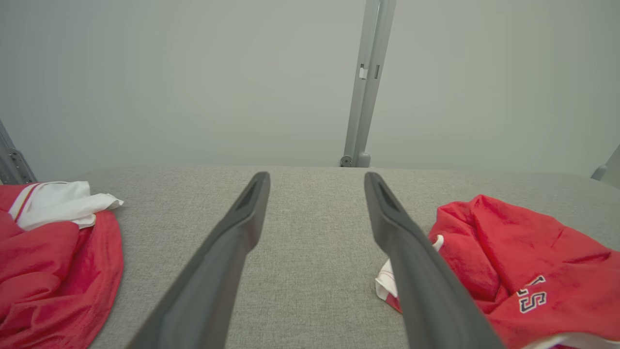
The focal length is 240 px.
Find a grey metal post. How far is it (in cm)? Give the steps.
Position in the image: (366, 82)
Endpoints: (354, 81), (379, 85)
Span in the image = √((379 - 354)² + (85 - 81)²) = 25 px
Real span ≈ 7.1 cm
Distance = focal length × real span / span in the image = 240 × 7.1 / 25 = 68.2 cm
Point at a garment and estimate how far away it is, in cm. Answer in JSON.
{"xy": [528, 272], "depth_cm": 18.3}
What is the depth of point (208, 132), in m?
0.660
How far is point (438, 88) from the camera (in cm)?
65.5
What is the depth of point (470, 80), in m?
0.646
